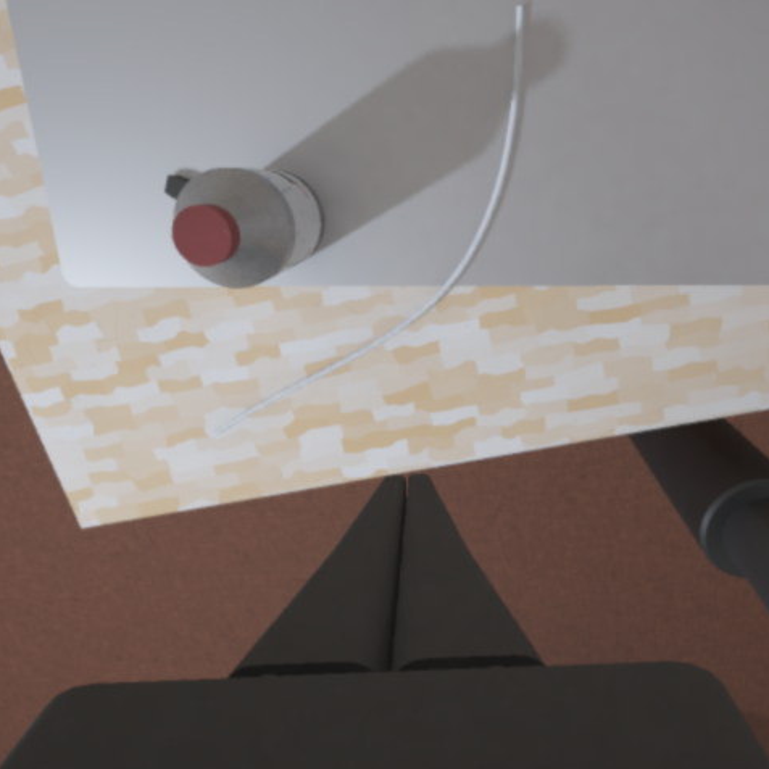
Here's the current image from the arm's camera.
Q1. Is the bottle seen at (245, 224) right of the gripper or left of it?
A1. left

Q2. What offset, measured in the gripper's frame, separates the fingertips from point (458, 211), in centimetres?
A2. right by 2.7, then up by 7.5, then forward by 27.4

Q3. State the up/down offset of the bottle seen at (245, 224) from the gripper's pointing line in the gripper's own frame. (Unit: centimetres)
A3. up by 7.0

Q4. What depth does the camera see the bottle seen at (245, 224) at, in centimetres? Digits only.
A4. 31.6

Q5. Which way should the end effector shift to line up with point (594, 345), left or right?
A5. right

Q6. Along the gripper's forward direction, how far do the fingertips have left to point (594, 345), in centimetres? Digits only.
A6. 27.5

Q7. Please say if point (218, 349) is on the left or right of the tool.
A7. left

